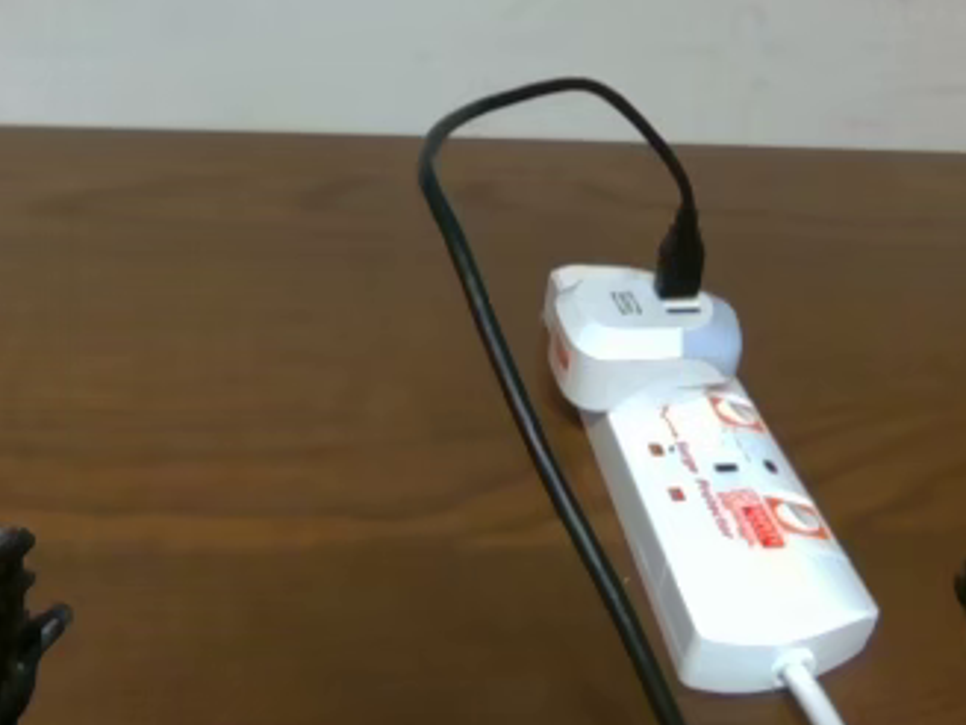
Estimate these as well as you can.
Question: longest dimension the white adapter at pixel <761, 596>
A rough figure will do. Tell me briefly.
Answer: Somewhere around 6 inches.

